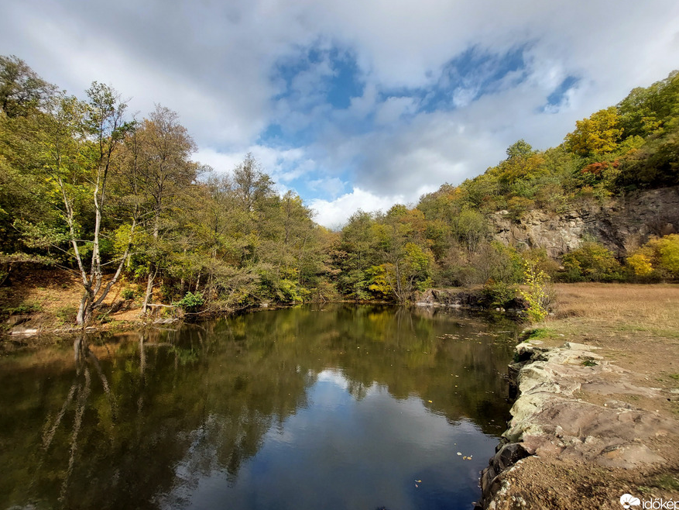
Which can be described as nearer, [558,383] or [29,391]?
[558,383]

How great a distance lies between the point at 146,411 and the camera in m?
6.69

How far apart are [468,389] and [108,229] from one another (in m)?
21.7

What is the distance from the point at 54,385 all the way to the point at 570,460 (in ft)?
36.5

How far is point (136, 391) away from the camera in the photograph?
764cm

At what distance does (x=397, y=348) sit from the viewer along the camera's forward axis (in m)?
13.8

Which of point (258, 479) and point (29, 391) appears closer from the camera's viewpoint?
point (258, 479)

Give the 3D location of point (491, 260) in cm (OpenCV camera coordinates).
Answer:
(1562, 51, 3018)

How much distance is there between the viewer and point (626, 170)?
32055 mm

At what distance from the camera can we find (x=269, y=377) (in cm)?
950

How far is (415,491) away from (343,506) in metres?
1.21

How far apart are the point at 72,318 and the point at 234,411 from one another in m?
11.9

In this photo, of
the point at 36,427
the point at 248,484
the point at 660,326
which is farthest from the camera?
the point at 660,326

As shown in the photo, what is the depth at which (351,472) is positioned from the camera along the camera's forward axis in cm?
510

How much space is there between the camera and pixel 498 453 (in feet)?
13.5

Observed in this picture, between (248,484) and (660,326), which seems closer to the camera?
(248,484)

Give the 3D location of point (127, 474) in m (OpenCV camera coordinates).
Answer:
(-3.45, 3.56, 4.63)

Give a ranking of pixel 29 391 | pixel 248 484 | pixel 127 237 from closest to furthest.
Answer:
1. pixel 248 484
2. pixel 29 391
3. pixel 127 237

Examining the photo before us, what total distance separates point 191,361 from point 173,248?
28.6 feet

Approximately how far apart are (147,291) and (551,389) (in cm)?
1858

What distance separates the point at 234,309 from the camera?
2131 centimetres

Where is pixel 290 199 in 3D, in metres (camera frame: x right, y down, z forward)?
(-5.24, -5.88, 30.46)

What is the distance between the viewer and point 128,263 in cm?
1499
